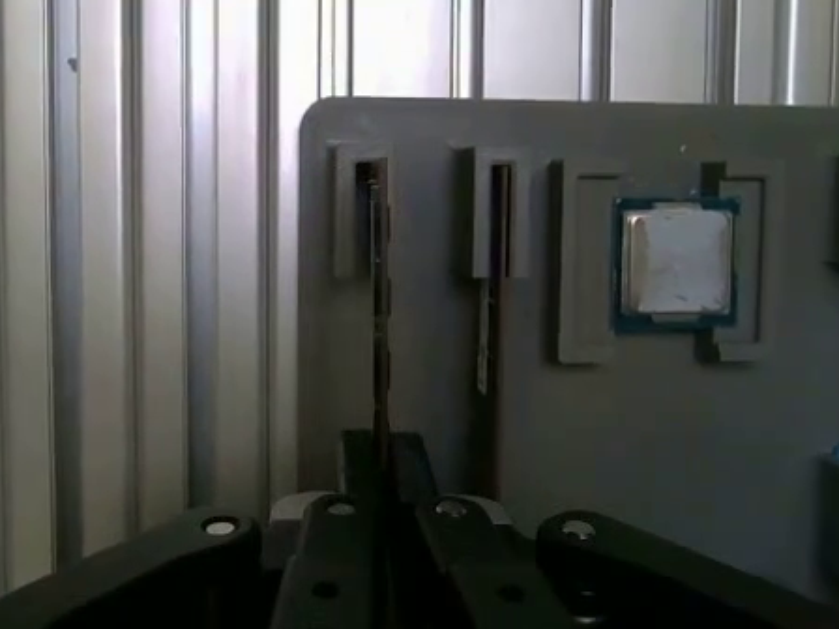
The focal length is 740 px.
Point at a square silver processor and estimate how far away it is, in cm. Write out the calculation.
Location: (677, 246)
Endpoints: (675, 319), (678, 203)
Apparent size = sqrt((678 - 675)^2 + (319 - 203)^2) = 116 px
Real size ≈ 3.3 cm
Distance = focal length * real size / apparent size = 740 * 3.3 / 116 = 21.1 cm
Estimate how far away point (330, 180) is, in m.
0.206
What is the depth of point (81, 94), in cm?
21.3
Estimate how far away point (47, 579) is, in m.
0.090
